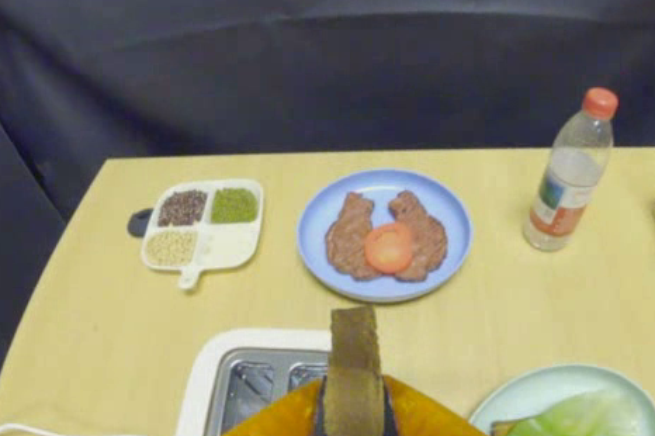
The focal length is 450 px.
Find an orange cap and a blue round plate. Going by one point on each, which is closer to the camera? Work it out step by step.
Orange cap: pixel (603, 103), depth ≈ 36.4 cm
Blue round plate: pixel (378, 184), depth ≈ 58.0 cm
Depths: 36.4 < 58.0
Closer: orange cap
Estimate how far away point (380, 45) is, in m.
0.66
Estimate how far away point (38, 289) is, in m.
0.46
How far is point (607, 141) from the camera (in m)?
0.39
